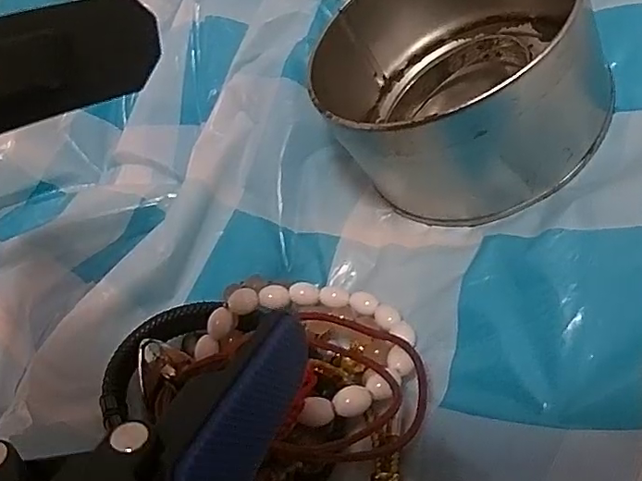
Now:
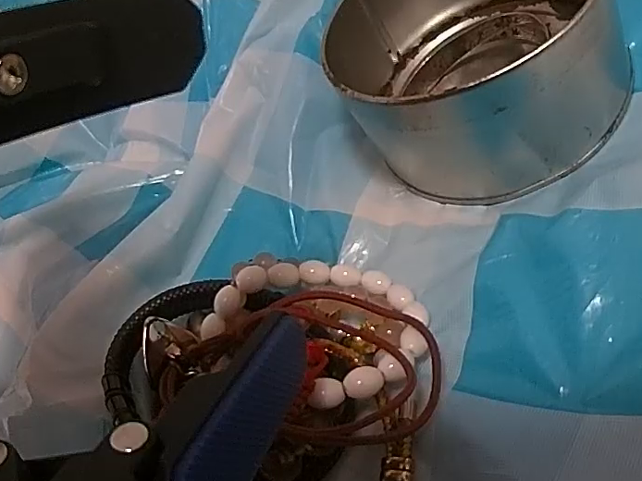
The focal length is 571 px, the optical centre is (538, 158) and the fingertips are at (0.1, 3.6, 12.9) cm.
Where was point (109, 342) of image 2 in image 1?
[106, 363]
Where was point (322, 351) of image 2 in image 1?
[312, 371]
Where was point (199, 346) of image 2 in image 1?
[193, 366]
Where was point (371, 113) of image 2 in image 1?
[356, 138]
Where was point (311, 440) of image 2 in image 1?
[301, 458]
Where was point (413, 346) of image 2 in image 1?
[399, 365]
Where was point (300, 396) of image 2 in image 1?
[290, 415]
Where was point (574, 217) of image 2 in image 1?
[554, 238]
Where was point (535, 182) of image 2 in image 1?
[517, 204]
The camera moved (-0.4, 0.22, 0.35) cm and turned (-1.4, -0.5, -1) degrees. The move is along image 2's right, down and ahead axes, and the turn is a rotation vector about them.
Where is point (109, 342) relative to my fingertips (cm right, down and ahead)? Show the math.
Match in image 1: (106, 363)
Lens distortion: too large to triangulate
Estimated depth ≈ 13.1 cm
Right of the camera ≈ -13.1 cm
Down from the camera ≈ 5.6 cm
From the fingertips = (right, down, depth) − fingertips = (-13.1, 5.6, 13.1) − (0.1, 3.6, 12.9) = (-13.2, 2.0, 0.2) cm
Would the fingertips close on that exact spot? no
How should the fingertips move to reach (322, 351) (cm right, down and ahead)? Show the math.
Match in image 1: (312, 371)
Lens distortion: too large to triangulate
Estimated depth ≈ 13.2 cm
Right of the camera ≈ -5.5 cm
Down from the camera ≈ 4.9 cm
From the fingertips = (right, down, depth) − fingertips = (-5.5, 4.9, 13.2) − (0.1, 3.6, 12.9) = (-5.6, 1.3, 0.3) cm
Would the fingertips close on that exact spot? no
